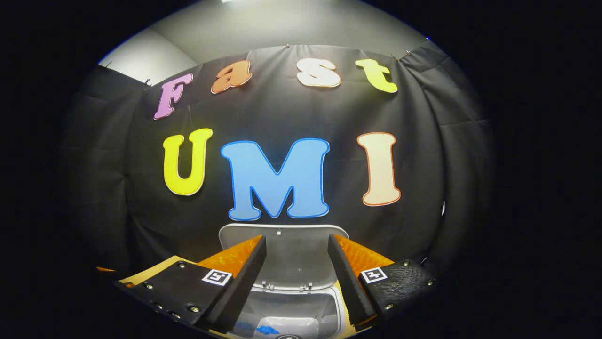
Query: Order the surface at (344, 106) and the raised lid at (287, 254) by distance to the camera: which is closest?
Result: The raised lid at (287, 254)
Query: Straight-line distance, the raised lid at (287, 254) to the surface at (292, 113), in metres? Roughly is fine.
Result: Roughly 0.44 m
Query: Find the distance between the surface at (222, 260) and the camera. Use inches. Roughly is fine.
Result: Roughly 3 in
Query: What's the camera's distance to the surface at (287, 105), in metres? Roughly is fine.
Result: Roughly 0.46 m
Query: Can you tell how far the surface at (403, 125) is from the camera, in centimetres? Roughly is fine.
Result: Roughly 48 cm
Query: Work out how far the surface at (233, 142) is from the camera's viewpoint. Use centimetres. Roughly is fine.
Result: Roughly 44 cm
